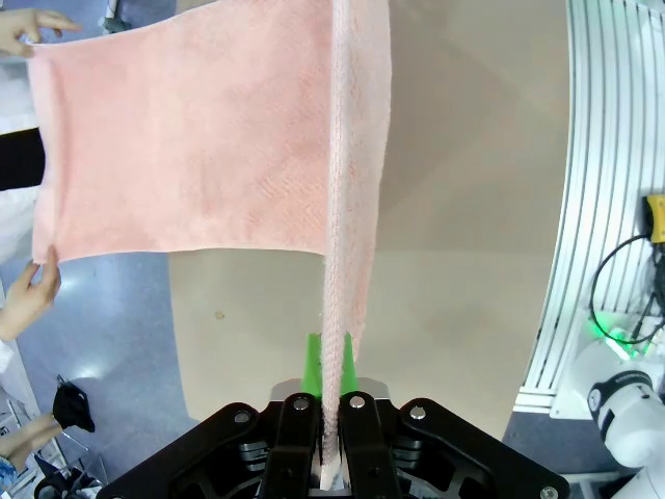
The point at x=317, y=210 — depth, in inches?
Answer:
About 20.3 in
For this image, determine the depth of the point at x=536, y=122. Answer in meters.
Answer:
About 0.413 m
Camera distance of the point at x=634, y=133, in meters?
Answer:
About 0.482 m
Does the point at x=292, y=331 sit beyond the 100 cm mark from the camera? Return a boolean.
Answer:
False
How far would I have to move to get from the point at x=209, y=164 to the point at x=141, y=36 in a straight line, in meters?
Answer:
About 0.264 m
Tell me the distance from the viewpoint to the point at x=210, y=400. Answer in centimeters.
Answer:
About 66.4 cm
